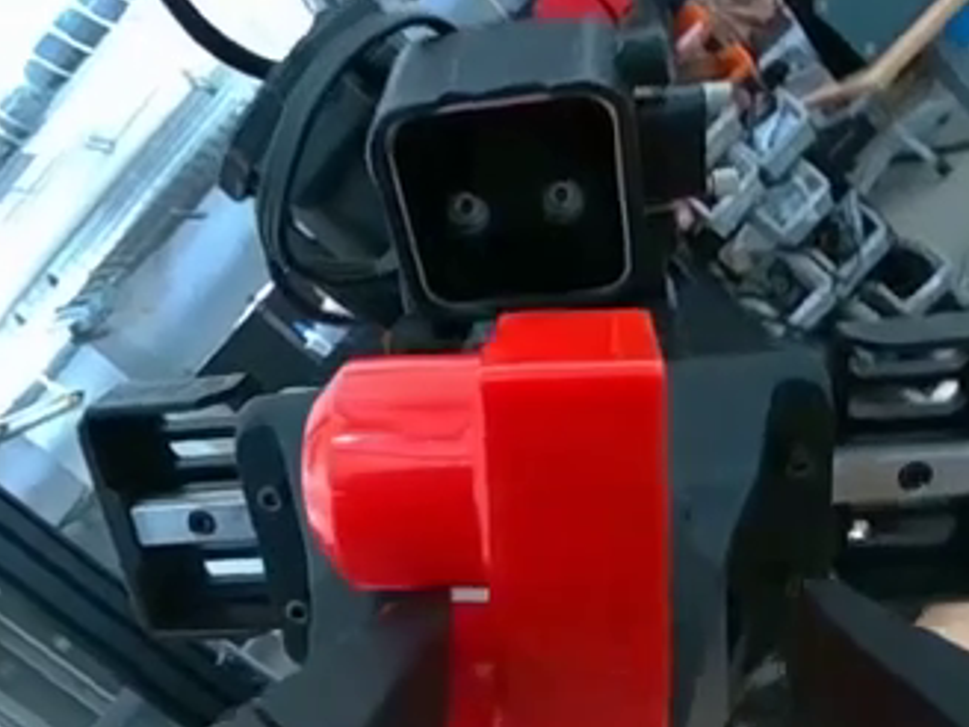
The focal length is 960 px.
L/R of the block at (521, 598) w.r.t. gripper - Left
